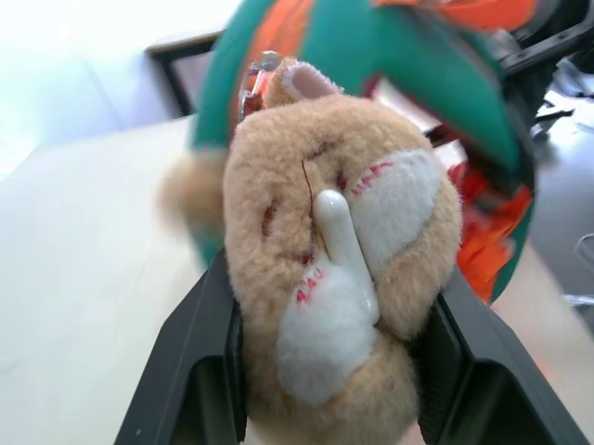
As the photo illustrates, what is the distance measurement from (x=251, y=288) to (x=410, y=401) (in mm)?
36

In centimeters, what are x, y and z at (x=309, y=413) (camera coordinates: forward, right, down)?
(6.3, 0.2, 3.3)

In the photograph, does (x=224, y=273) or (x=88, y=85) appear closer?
(x=224, y=273)

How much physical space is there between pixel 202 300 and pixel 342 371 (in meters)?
0.03

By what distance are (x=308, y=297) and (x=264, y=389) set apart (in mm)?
19

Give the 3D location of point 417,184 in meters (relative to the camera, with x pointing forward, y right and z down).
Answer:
(0.070, 0.023, -0.008)

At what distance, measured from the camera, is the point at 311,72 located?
8.5 centimetres

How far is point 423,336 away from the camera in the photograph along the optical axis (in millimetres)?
69

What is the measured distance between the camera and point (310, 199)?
0.230ft

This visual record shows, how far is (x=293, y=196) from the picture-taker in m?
0.07

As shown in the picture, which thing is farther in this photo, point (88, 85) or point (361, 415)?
point (88, 85)

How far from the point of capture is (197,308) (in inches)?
2.53

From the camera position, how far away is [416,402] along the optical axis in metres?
0.07

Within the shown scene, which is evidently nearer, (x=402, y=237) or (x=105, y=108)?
(x=402, y=237)

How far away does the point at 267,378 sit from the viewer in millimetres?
64

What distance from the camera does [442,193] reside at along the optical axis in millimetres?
71

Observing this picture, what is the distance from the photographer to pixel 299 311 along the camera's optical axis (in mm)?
62

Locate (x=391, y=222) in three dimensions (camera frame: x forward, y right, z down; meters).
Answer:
(0.069, 0.018, 0.000)

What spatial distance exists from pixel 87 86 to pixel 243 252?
3.185ft

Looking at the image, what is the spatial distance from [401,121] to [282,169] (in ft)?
0.09
